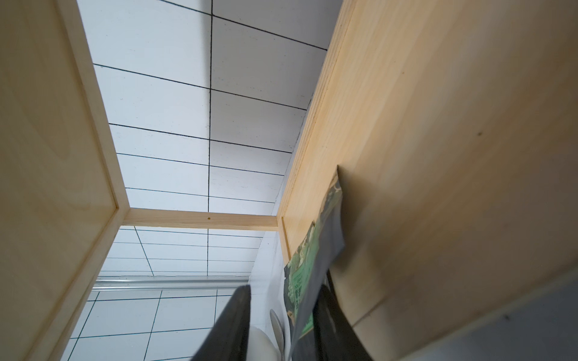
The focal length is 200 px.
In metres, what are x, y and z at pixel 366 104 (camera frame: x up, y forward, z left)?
(0.043, 0.123, -0.052)

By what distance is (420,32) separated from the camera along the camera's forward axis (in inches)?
3.53

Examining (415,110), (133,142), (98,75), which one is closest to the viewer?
(415,110)

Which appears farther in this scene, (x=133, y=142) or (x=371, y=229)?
(x=133, y=142)

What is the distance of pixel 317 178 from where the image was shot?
18.3 centimetres

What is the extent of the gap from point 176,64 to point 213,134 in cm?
10.0

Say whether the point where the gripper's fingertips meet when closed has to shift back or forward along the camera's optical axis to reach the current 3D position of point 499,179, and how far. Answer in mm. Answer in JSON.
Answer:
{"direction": "back", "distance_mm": 37}

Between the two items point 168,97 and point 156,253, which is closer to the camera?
point 168,97

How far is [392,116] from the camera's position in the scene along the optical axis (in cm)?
10.2

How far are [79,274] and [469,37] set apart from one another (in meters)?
0.28

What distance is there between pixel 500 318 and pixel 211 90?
316mm

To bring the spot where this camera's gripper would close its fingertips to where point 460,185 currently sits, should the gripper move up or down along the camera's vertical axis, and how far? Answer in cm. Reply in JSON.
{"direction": "up", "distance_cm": 4.9}

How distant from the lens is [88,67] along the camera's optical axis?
0.15 metres

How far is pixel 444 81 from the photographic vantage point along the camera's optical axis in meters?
0.08

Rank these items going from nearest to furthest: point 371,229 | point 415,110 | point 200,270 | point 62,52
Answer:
point 415,110
point 371,229
point 62,52
point 200,270

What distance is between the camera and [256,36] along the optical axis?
0.24 meters

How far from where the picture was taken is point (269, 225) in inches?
10.90

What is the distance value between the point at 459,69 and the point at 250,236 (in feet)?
1.69

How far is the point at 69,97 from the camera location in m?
0.14

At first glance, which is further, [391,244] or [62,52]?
[62,52]

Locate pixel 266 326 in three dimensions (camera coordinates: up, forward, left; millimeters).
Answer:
(-265, 393, 28)

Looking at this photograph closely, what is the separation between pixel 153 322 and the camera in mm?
589

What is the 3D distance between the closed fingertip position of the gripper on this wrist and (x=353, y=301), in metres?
0.05

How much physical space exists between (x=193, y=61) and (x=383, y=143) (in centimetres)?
25.2

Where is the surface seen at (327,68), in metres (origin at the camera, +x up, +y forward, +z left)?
(0.092, 0.176, -0.041)

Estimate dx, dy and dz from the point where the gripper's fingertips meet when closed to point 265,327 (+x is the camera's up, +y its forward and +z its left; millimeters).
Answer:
(-215, 298, 30)

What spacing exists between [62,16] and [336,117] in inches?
7.53
